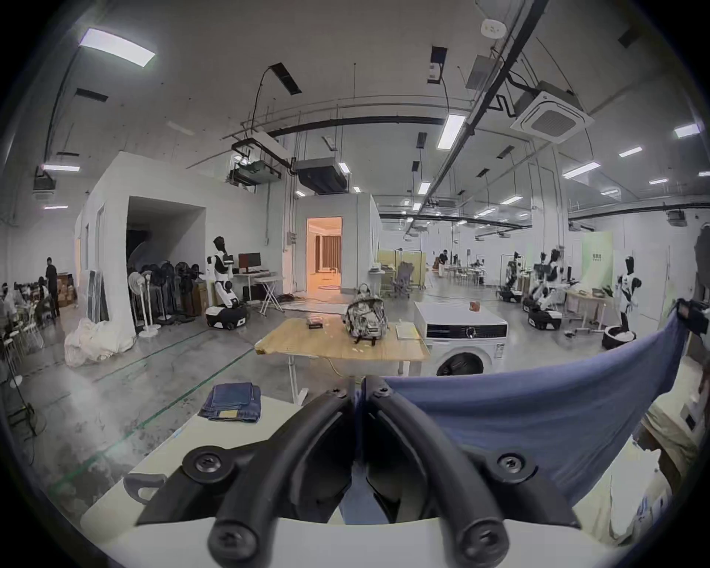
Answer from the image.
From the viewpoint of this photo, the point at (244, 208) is 16.5 feet away.
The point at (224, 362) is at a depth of 6.9 feet.
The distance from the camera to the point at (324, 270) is 22.2 feet.
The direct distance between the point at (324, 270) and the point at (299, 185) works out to 9.5 feet.
